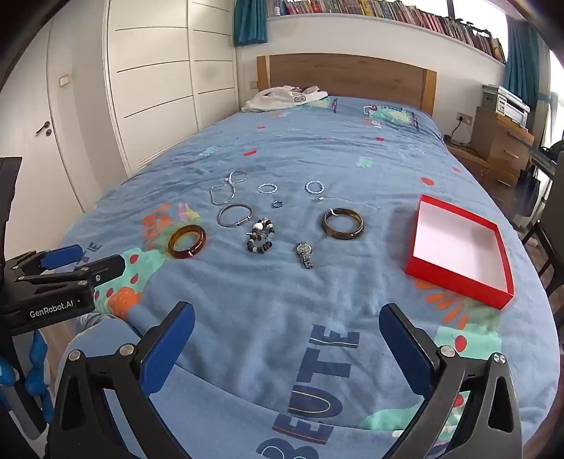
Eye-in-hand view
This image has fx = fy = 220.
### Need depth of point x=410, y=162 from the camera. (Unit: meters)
around 0.625 m

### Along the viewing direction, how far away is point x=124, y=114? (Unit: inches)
around 31.4 in

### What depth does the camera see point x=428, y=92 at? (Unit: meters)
around 1.176 m

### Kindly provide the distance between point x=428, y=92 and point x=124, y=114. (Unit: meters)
around 2.155 m

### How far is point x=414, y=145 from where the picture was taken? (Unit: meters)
around 0.785 m

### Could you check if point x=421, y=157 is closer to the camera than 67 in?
yes

